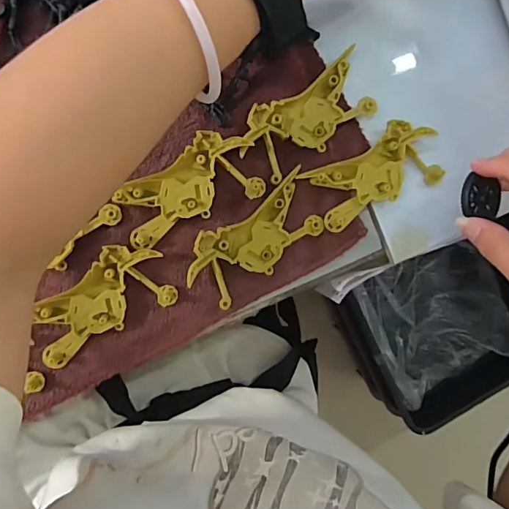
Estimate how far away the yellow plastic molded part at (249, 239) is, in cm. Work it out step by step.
Opposite edges: (186, 274), (296, 186)
Physical span: about 9.7 cm
Apparent span = sqrt((296 - 186)^2 + (274 - 186)^2) = 141 px
Focal length: about 450 px
Distance = focal length * physical span / apparent span = 450 * 9.7 / 141 = 31.0 cm
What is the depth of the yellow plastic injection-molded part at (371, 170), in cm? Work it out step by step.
Opposite edges: (317, 186), (431, 128)
Physical span: about 9.2 cm
Apparent span = sqrt((431 - 317)^2 + (186 - 128)^2) = 128 px
Distance = focal length * physical span / apparent span = 450 * 9.2 / 128 = 32.3 cm
